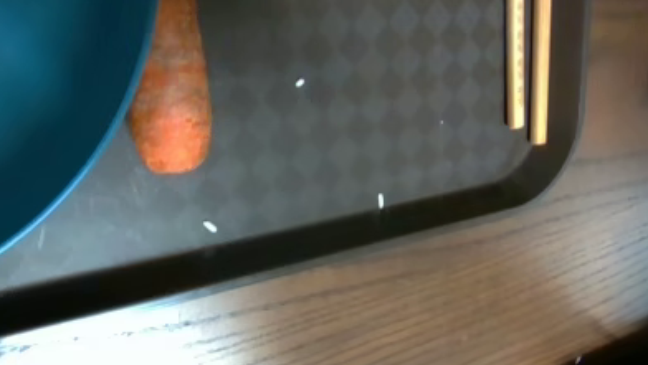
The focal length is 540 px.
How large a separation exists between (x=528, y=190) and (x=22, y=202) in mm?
238

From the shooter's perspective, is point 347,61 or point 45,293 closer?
point 45,293

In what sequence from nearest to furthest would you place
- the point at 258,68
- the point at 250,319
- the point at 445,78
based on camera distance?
the point at 258,68 < the point at 250,319 < the point at 445,78

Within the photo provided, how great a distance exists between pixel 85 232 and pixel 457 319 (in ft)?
0.654

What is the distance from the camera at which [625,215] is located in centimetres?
34.7

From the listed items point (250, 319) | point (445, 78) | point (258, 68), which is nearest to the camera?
point (258, 68)

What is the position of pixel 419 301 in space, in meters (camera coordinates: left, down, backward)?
(-0.049, 0.062, -0.281)

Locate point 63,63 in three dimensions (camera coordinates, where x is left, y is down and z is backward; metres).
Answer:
(0.082, -0.038, -0.167)

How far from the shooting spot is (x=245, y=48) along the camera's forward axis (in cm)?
21.2

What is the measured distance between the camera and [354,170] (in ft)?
0.802

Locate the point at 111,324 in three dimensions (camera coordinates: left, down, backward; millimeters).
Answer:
(86, 57, -208)

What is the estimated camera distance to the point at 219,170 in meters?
0.215

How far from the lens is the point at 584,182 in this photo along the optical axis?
12.73 inches

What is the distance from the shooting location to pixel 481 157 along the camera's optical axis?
27.7 cm

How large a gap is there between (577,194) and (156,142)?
0.822 ft

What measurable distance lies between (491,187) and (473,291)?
0.195ft

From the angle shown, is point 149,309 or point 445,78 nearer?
point 149,309

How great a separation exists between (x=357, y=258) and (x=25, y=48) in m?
0.154

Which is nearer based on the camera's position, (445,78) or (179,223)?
(179,223)

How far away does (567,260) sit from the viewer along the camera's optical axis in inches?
12.96

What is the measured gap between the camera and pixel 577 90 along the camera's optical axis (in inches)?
11.00

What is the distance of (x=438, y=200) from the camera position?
0.269 m

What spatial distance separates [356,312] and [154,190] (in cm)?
11.8
